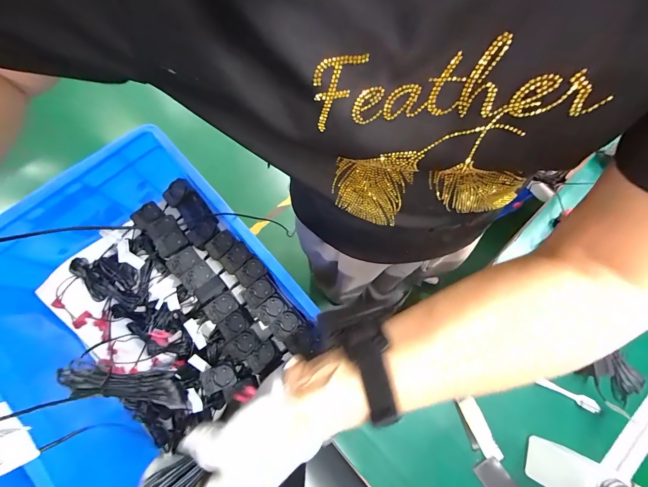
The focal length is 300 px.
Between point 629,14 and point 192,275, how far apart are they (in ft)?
2.027

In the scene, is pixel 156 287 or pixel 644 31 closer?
pixel 644 31

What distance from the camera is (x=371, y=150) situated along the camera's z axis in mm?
206

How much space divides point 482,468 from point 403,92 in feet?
1.653

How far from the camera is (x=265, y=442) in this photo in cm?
20.3

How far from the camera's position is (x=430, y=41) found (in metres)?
0.159

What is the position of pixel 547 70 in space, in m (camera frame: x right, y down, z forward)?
(0.105, -0.081, 0.144)

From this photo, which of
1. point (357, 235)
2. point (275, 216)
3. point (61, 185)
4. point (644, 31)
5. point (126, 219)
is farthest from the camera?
point (275, 216)

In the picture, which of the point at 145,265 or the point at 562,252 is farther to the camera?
the point at 145,265

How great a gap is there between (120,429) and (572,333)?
0.689 metres

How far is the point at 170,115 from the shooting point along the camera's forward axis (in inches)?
49.87

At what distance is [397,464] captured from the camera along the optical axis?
464 millimetres

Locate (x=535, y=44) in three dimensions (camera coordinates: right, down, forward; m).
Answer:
(0.098, -0.092, 0.141)

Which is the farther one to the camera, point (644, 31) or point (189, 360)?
point (189, 360)

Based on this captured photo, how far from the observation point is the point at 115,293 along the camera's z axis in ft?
1.973

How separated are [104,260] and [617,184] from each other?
30.12 inches

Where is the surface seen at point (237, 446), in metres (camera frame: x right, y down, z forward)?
(-0.057, 0.133, 0.201)

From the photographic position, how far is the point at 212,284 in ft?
1.951

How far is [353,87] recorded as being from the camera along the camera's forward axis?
0.179 meters

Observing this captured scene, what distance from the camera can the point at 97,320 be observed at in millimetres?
604

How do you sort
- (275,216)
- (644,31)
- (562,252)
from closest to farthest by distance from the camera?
(644,31)
(562,252)
(275,216)

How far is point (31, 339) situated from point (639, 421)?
3.366ft

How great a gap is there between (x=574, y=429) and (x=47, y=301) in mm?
922
